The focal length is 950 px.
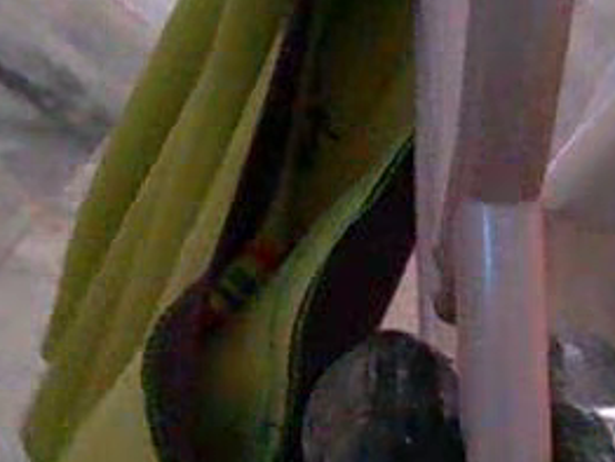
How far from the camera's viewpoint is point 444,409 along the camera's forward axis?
71 mm

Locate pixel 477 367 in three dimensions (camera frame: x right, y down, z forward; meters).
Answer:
(0.013, 0.010, 0.068)

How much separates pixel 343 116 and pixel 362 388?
66 mm

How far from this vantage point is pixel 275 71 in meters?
0.132

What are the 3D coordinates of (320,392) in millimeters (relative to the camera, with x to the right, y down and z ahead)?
(1, 14, 81)

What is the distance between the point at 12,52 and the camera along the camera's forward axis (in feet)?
3.070

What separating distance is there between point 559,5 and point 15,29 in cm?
94.4

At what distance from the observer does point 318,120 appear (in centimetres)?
13.4

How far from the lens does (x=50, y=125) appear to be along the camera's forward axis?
2.972ft

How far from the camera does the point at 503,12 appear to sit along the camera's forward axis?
6.6 centimetres

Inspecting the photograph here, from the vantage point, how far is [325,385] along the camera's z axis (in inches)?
3.15

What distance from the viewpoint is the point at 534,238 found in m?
0.072

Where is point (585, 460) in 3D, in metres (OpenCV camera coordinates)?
(0.019, 0.016, 0.064)

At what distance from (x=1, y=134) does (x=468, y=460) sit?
87.7cm

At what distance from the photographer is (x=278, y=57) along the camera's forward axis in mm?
133
